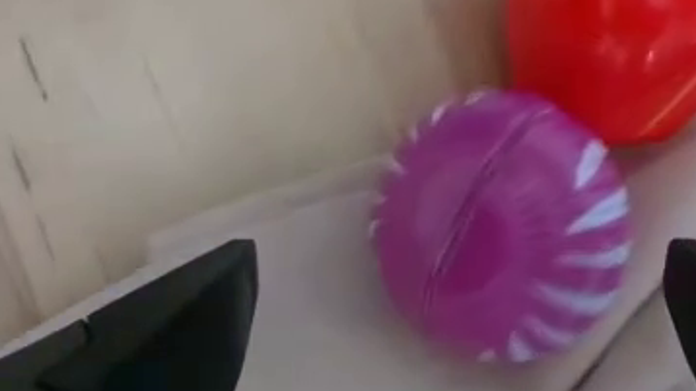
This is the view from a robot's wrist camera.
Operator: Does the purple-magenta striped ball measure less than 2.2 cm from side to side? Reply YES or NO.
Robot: NO
